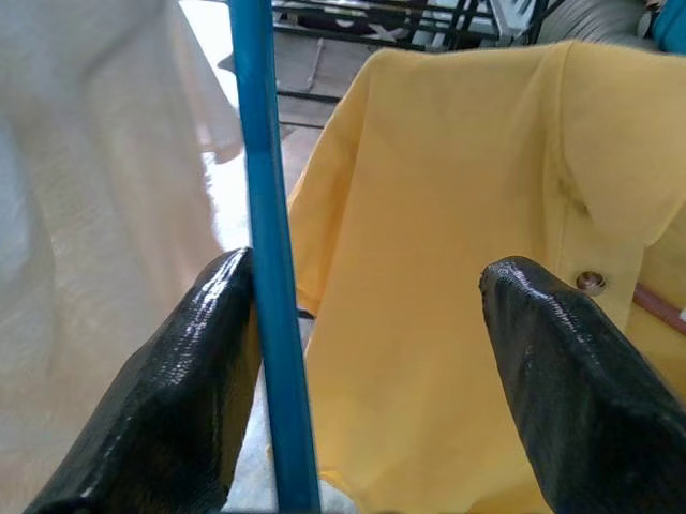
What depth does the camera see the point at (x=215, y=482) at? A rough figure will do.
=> 0.07 meters
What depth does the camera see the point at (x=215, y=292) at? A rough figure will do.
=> 0.08 meters
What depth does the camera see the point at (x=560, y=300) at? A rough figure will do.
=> 0.07 meters
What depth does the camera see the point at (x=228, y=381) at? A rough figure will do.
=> 0.07 meters
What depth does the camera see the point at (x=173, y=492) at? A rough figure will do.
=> 0.06 meters
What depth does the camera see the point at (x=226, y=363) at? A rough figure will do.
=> 0.07 meters
